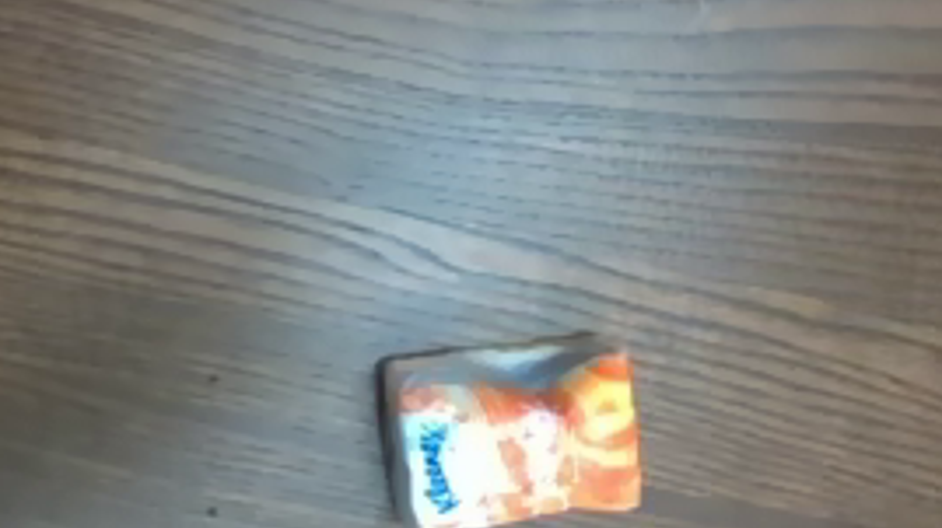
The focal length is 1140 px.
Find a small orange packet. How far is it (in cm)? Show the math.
Location: (520, 435)
Endpoints: (500, 348), (521, 518)
Apparent size = sqrt((521 - 500)**2 + (518 - 348)**2) = 171 px
Real size ~ 5.6 cm
Depth = focal length * real size / apparent size = 1140 * 5.6 / 171 = 37.3 cm
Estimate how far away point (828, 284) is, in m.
0.38
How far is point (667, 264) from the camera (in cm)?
37.4
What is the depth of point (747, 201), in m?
0.38
